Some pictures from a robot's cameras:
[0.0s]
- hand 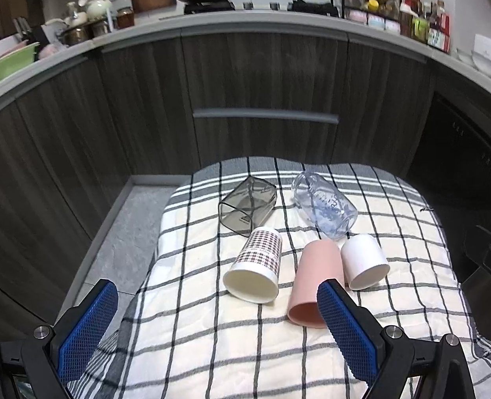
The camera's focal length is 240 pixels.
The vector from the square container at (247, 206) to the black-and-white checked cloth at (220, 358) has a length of 230 millimeters.
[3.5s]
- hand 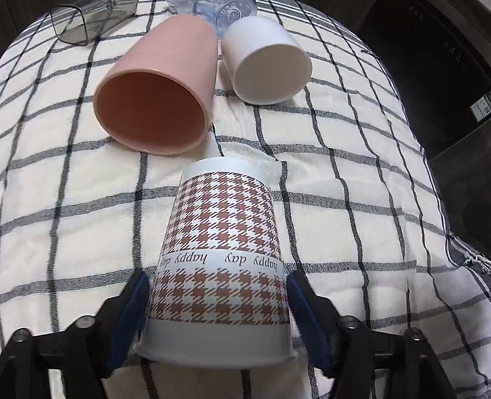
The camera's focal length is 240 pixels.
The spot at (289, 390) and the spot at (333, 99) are 277 millimeters apart.
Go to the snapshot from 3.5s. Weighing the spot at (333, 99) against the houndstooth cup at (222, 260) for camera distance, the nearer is the houndstooth cup at (222, 260).
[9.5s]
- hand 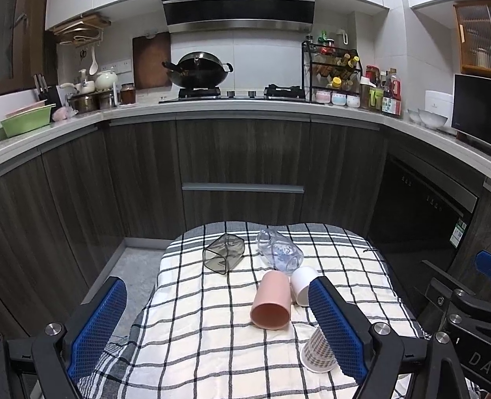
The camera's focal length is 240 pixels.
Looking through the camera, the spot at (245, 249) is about 648 millimeters away.
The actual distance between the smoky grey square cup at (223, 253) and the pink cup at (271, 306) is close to 208 millimeters.
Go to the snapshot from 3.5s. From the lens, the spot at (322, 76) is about 255 millimeters away.
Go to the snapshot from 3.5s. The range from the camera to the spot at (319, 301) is 84 millimeters.
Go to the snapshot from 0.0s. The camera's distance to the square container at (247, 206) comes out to 385 millimeters.
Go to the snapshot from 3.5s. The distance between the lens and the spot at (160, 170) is 161 millimeters.
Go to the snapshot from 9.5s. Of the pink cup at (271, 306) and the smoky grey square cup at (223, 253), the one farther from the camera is the smoky grey square cup.
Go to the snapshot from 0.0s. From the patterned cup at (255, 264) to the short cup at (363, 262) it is 154 millimeters.
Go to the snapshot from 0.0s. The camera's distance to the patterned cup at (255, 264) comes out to 291 millimeters.
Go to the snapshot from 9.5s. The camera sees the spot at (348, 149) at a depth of 1074 millimeters.
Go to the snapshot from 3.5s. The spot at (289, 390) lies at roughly 128 millimeters from the camera.
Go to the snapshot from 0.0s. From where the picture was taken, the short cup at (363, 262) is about 300 millimeters away.
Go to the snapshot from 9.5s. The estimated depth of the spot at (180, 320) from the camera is 418 millimeters.
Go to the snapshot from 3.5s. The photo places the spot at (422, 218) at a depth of 219 millimeters.
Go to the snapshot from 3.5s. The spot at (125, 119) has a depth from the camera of 146 millimeters.
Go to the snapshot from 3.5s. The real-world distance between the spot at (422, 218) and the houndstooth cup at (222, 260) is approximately 248 millimeters.
